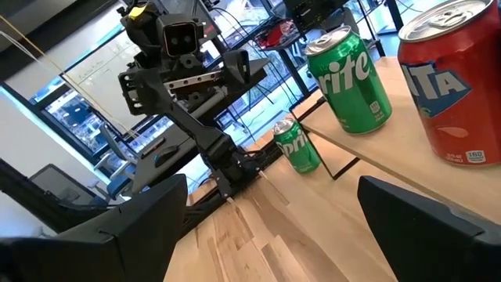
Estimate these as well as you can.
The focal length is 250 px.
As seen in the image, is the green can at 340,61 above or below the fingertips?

Above.

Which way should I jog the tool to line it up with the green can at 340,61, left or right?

Right.

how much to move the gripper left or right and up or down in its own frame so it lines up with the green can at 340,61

80 millimetres to the right, 40 millimetres up.

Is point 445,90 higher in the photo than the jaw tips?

Yes.

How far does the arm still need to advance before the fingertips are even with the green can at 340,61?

191 millimetres.

